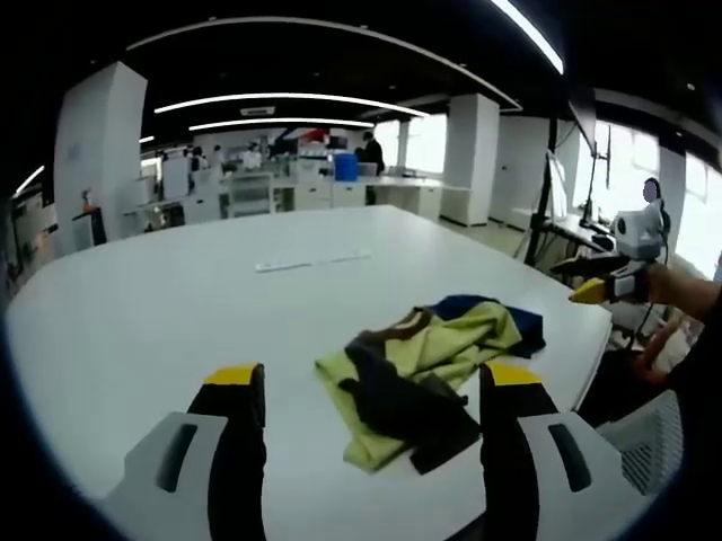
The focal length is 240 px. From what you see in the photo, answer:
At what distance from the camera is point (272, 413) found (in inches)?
8.50

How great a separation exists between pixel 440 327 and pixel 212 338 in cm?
36.1

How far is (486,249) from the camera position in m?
0.76

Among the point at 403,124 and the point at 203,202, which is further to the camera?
the point at 403,124

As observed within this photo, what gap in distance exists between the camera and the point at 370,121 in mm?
6111

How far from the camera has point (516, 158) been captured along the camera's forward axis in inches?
155.12

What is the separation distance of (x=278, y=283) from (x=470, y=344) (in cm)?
38.8

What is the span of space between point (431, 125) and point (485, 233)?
122.25 inches

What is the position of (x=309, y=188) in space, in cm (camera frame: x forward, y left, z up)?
(230.9, 63.2, 77.2)

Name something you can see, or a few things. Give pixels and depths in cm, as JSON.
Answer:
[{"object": "big white table", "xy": [169, 316], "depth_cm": 32.4}]

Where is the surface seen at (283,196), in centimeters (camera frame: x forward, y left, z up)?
(245.6, 97.2, 74.9)

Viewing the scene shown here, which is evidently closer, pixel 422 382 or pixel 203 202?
pixel 422 382

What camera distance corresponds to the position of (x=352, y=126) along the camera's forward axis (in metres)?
6.13

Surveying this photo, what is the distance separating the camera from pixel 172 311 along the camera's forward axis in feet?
1.10

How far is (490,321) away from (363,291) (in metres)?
0.25

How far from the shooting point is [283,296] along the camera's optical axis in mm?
436

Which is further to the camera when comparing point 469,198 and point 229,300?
point 469,198

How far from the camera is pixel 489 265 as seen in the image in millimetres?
636
